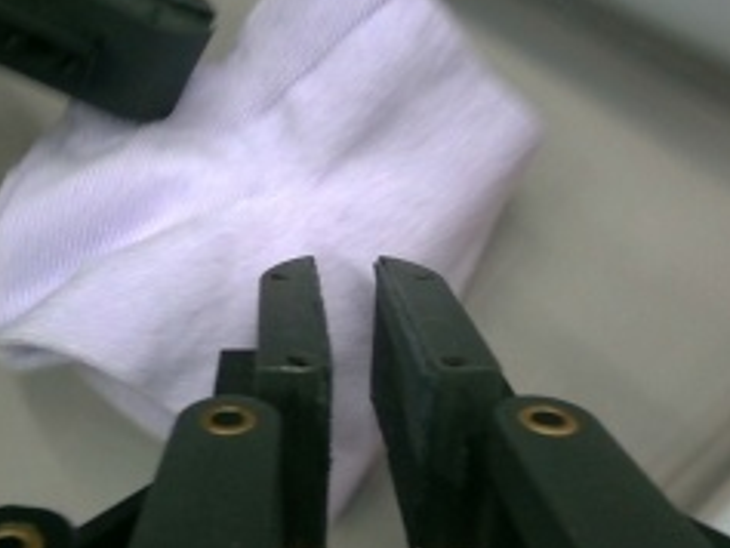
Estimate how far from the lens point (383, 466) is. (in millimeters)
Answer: about 108 mm
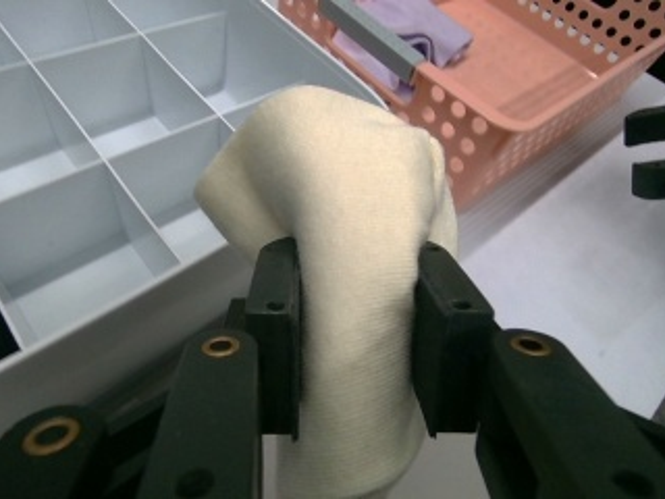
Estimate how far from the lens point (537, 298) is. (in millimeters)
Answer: about 275 mm
